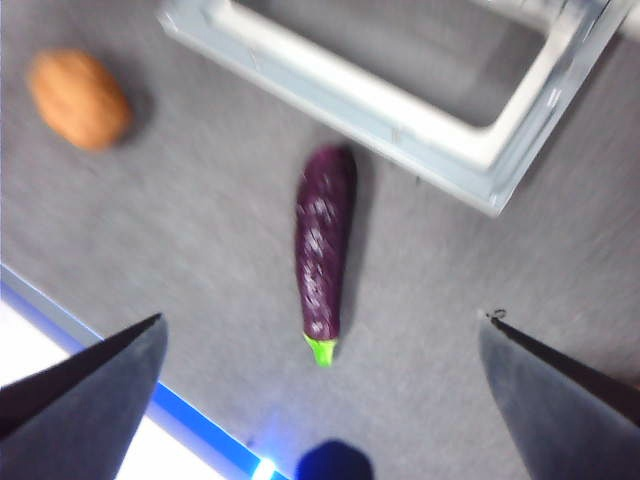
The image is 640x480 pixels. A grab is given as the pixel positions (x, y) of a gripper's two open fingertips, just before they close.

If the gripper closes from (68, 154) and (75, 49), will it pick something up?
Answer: Yes

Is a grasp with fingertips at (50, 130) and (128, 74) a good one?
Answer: Yes

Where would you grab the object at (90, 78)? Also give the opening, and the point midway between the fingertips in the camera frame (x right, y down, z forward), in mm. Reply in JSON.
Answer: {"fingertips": [[49, 129], [130, 74]], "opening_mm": 86, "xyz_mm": [-199, -114, 378]}

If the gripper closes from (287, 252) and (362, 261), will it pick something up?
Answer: Yes

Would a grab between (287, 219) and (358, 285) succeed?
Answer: Yes

